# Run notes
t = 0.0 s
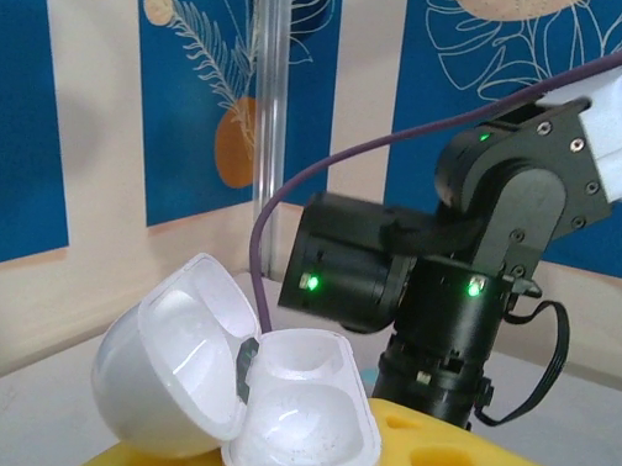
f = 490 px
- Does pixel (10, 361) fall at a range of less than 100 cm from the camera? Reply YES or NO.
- YES
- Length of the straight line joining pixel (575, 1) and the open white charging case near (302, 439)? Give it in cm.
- roughly 73 cm
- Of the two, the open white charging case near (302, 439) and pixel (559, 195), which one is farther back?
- pixel (559, 195)
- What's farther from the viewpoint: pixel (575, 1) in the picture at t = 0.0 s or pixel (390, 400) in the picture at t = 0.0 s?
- pixel (575, 1) in the picture at t = 0.0 s
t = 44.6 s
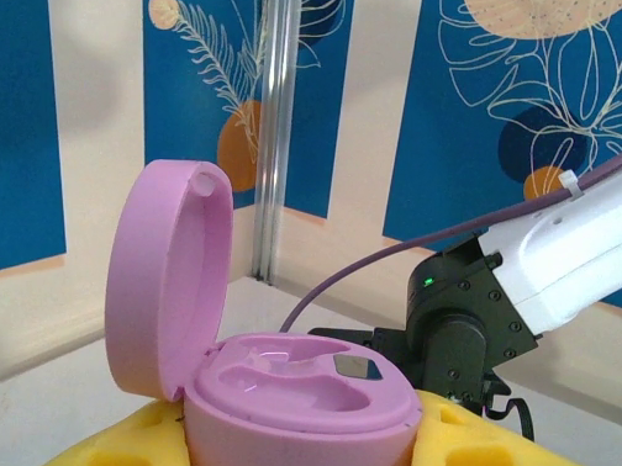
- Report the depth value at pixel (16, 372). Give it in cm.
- roughly 60 cm
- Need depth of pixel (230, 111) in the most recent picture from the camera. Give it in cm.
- roughly 81 cm
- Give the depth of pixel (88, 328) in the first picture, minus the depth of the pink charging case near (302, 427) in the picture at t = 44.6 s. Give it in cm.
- 61 cm
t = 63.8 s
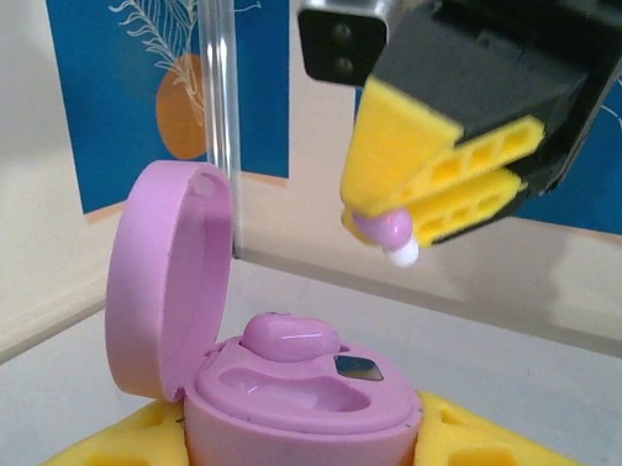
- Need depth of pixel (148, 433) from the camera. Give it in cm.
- roughly 7 cm
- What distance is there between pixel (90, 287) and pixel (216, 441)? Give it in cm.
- roughly 66 cm
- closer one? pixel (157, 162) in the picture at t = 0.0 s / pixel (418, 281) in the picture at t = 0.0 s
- pixel (418, 281) in the picture at t = 0.0 s
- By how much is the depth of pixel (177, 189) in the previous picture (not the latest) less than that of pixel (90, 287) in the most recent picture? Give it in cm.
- 58 cm
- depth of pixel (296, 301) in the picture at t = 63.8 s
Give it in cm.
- roughly 68 cm
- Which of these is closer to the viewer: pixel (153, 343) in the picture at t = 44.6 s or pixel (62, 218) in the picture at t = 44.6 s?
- pixel (153, 343) in the picture at t = 44.6 s
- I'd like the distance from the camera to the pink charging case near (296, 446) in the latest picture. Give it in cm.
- roughly 6 cm
